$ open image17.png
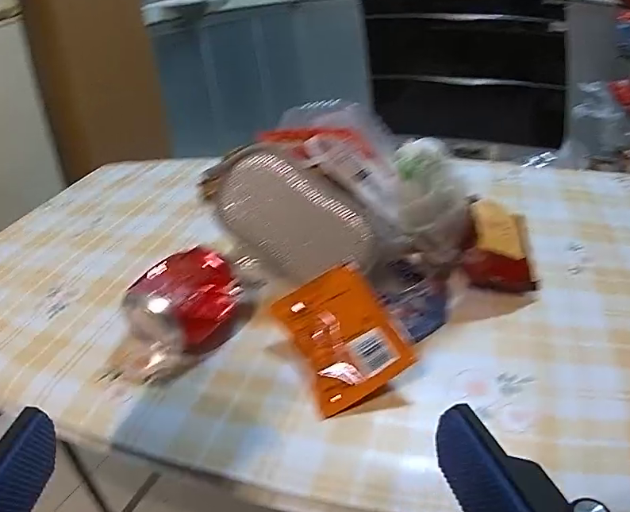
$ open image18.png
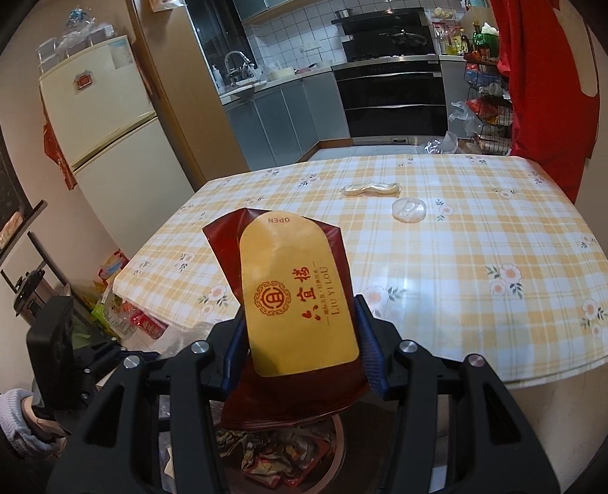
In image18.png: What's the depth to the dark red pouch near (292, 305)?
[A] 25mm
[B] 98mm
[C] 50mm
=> B
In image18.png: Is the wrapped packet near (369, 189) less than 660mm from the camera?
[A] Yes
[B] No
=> A
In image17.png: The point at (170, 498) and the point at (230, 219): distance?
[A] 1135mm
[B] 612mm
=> B
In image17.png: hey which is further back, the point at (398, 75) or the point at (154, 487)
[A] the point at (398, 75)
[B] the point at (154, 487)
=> A
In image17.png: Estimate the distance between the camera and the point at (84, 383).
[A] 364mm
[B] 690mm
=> A
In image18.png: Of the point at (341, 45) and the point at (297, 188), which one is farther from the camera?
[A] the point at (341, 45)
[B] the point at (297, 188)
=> A
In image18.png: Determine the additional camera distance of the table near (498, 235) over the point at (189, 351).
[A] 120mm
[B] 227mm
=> B
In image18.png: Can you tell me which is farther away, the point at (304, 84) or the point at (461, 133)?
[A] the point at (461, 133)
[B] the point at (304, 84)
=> B
